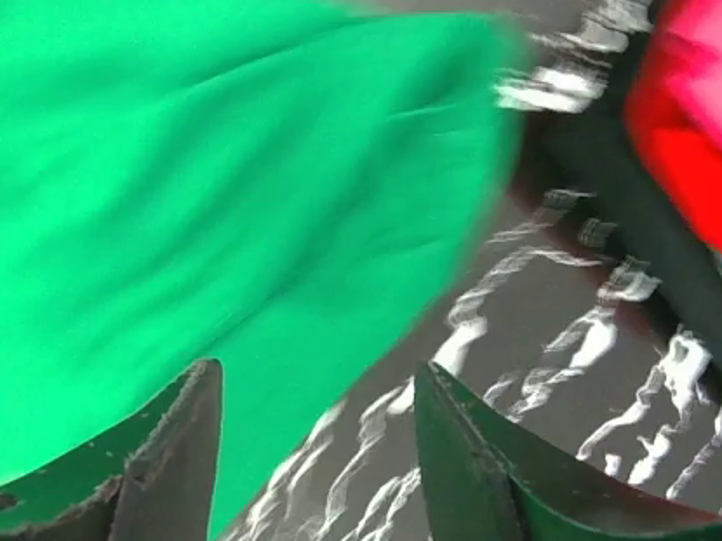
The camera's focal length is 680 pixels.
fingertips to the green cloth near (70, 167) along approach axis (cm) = 13
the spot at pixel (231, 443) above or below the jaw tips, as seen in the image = below
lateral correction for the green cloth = left
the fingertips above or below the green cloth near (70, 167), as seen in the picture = below
